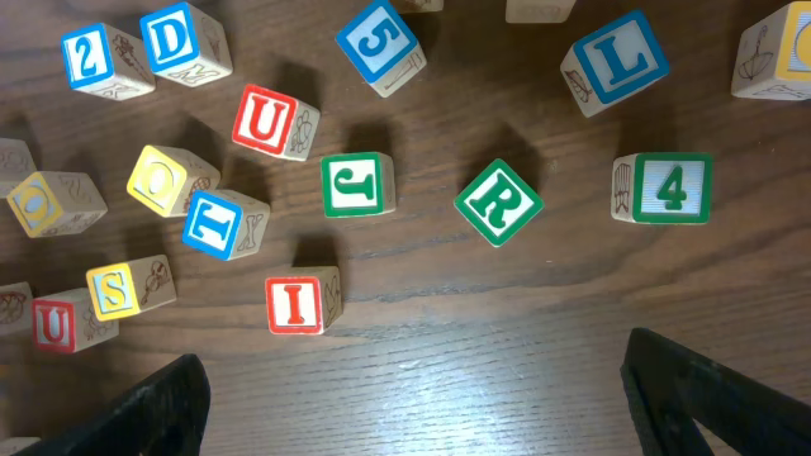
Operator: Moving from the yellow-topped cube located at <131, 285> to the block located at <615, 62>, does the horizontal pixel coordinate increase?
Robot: yes
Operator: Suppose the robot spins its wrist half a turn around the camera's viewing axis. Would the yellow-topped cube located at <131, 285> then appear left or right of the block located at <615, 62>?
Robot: right
